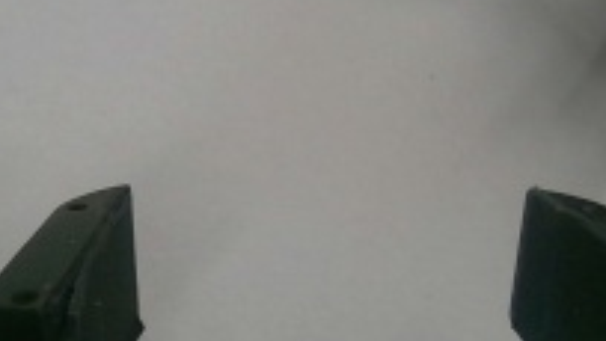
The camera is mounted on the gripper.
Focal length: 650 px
pixel <191, 277> camera distance: 0.17 metres
pixel <117, 318> camera distance: 0.09 metres
further back: pixel <209, 25> or pixel <432, 93>: pixel <432, 93>
depth of pixel <158, 229>: 0.17 metres
